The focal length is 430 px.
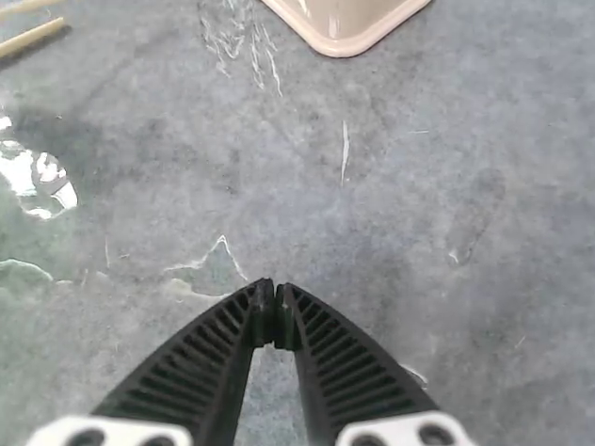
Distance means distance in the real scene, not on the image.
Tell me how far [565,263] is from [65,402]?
0.189 m

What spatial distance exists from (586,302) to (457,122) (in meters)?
0.082

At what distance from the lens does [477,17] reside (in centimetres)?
19.4

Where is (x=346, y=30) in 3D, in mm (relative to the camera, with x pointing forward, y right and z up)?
(192, 22, 86)

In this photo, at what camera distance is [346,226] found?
0.552 ft

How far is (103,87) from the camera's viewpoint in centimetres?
20.6

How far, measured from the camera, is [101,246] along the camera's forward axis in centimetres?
17.9

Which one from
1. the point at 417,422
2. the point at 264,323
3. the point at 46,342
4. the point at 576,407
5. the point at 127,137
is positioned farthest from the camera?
the point at 127,137

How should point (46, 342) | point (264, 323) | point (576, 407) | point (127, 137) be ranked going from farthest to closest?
point (127, 137) > point (46, 342) > point (576, 407) > point (264, 323)

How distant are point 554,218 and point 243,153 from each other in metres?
0.124

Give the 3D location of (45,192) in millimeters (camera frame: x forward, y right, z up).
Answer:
(191, -112, 14)

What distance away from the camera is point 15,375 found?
165mm

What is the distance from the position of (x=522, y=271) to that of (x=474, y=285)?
18mm

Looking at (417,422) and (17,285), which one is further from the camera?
(17,285)

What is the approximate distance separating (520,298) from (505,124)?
0.071m

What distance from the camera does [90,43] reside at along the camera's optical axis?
21.6 cm

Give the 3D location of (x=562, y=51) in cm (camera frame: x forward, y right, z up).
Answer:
(18.4, 11.4, 7.4)

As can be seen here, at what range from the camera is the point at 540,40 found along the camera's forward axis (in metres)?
0.186

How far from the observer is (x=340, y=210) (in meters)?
0.171

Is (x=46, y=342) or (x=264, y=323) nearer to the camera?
(x=264, y=323)

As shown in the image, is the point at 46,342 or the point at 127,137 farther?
the point at 127,137

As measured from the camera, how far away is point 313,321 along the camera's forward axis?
0.358ft

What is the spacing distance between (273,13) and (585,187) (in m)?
0.157
